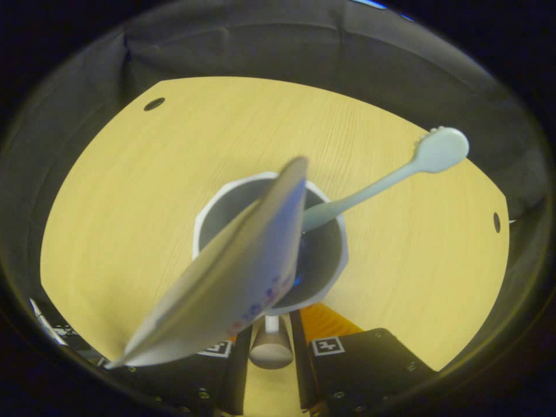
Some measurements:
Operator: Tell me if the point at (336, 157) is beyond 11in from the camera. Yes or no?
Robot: No
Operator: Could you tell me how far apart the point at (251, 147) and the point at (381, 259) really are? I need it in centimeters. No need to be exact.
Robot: approx 21cm
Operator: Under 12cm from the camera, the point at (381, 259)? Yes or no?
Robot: No
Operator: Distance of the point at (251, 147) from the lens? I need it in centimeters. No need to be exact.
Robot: About 22cm from the camera.
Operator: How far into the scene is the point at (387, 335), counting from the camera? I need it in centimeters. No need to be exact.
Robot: Around 6cm.
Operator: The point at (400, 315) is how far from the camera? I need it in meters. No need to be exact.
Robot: Roughly 0.15m.
